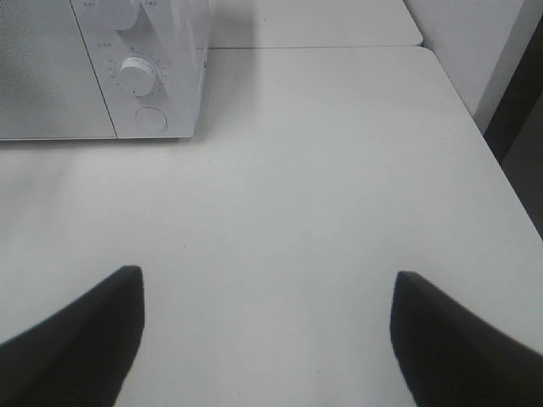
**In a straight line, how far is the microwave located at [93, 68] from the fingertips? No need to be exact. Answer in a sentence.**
The distance separating the microwave located at [93, 68] from the fingertips is 40 cm.

